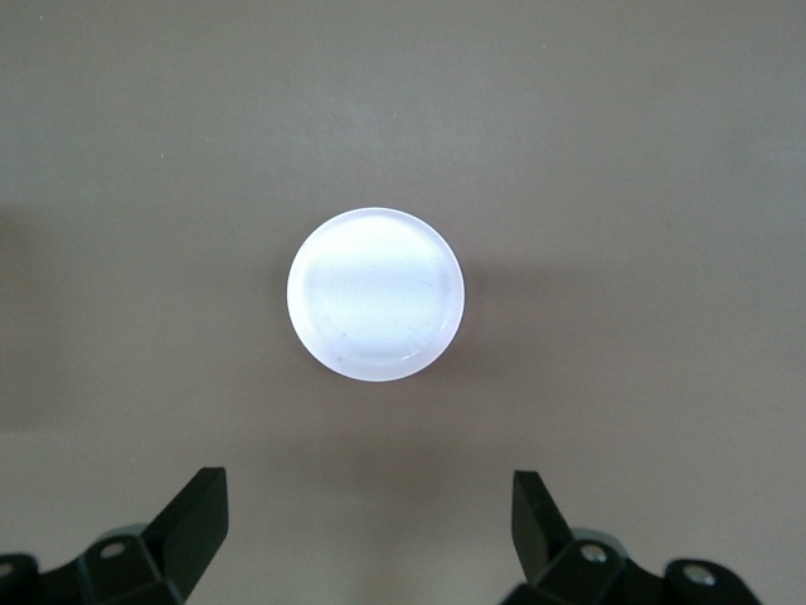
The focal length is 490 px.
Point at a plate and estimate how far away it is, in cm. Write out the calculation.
Pixel: (375, 284)
Edge pixels: (287, 294), (464, 294)
Size in pixels = 464 - 287 = 177 px
Real size ~ 18.5 cm
Distance from the camera = focal length * real size / size in pixels = 490 * 18.5 / 177 = 51.2 cm
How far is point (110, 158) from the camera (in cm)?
49.6
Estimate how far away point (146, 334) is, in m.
0.535
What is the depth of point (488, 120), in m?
0.492
